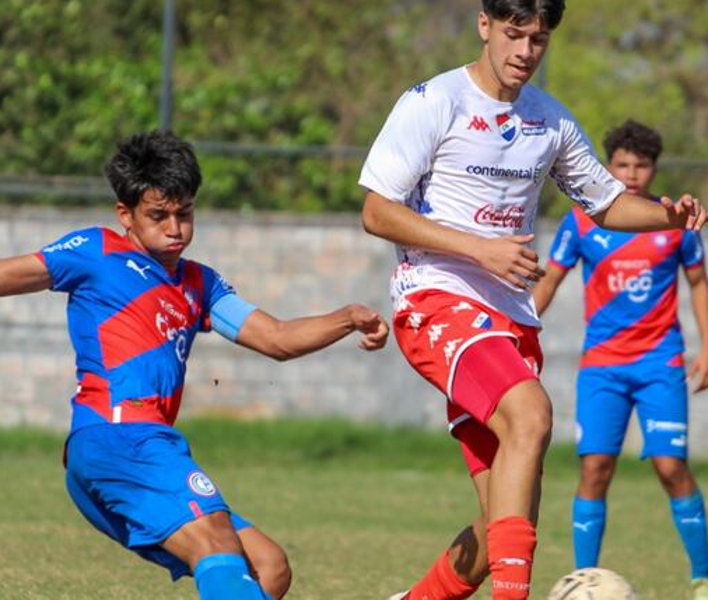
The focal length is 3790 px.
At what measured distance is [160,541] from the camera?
10.6 metres

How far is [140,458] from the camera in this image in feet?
35.0

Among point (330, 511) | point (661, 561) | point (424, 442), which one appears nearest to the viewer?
point (661, 561)

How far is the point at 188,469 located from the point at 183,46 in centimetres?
5296

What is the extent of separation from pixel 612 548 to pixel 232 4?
41431 millimetres

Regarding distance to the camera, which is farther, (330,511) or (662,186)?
(662,186)

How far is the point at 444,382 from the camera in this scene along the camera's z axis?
38.8ft

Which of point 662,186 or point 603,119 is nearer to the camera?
point 662,186

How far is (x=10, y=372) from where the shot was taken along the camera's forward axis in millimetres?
34907

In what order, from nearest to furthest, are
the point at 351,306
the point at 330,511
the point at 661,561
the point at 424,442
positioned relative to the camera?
1. the point at 351,306
2. the point at 661,561
3. the point at 330,511
4. the point at 424,442

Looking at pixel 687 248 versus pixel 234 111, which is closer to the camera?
pixel 687 248

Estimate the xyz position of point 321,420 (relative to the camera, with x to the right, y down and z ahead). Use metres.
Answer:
(-0.31, 1.13, 35.75)

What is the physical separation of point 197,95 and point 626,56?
21.5 meters

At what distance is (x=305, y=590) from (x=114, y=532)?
754 cm

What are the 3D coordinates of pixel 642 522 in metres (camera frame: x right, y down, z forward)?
(2.09, 1.61, 27.35)

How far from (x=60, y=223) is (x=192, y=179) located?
23852mm

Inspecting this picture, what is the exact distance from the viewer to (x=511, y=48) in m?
11.8

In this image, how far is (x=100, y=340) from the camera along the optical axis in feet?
36.5

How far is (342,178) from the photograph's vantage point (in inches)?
1638

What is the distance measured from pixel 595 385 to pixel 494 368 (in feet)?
25.1

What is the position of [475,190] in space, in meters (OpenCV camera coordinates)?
(0.39, -0.35, 12.06)

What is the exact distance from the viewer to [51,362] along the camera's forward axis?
3503cm

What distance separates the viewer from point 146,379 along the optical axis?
11039 mm
